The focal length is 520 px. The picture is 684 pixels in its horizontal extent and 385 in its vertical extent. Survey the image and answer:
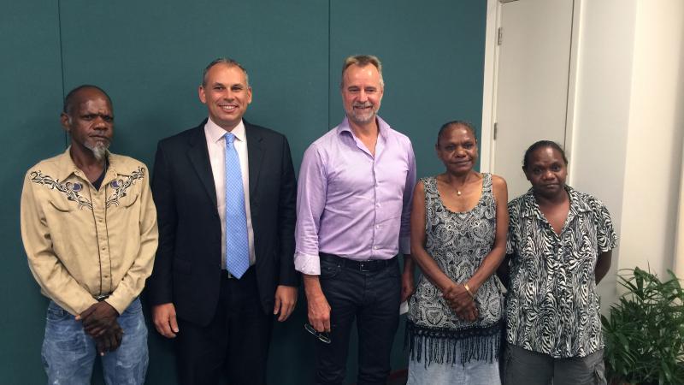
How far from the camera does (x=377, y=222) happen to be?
6.91 ft

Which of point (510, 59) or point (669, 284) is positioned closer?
point (669, 284)

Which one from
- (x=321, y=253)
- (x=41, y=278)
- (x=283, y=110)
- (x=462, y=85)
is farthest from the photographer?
(x=462, y=85)

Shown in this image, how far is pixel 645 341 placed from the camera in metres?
2.57

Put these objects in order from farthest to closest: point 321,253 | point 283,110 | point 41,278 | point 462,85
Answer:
1. point 462,85
2. point 283,110
3. point 321,253
4. point 41,278

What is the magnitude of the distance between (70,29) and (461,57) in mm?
2072

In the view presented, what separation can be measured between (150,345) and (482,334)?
4.66 feet

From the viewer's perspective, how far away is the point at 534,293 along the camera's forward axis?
2.01 metres

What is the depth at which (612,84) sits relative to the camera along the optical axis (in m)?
2.72

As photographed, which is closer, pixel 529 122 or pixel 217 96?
pixel 217 96

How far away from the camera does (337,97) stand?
2.68m

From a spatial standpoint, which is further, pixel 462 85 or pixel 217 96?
pixel 462 85

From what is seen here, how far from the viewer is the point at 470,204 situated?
2.03 metres

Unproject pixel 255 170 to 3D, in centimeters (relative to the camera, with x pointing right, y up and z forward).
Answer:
(-35, 9, 208)

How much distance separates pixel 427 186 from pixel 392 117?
0.88m

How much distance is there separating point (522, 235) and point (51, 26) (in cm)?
200

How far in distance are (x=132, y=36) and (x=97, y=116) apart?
0.49 meters

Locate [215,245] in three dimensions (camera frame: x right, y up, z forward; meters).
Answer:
(-0.49, -0.21, 2.02)

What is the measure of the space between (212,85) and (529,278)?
1435mm

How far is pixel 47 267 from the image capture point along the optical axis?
1766mm

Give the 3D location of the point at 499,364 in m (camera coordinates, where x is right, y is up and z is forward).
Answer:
(0.67, -0.73, 2.21)

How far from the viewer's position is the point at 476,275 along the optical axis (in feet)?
6.57

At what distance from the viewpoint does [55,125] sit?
6.68 ft
